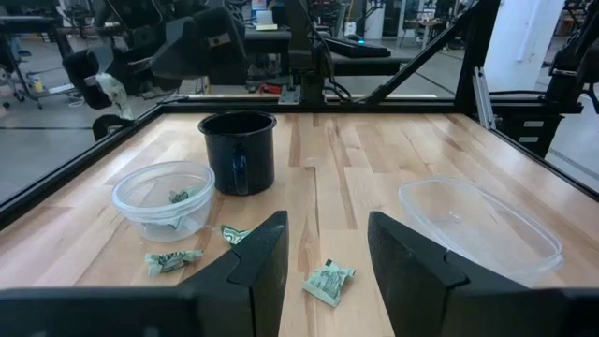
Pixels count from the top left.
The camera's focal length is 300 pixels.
What's the left-right separation from the fingertips to the cup in inches?
Answer:
left by 7.6 inches
How far forward until the jaws are level with the cup in inches?
Answer:
about 10.4 inches
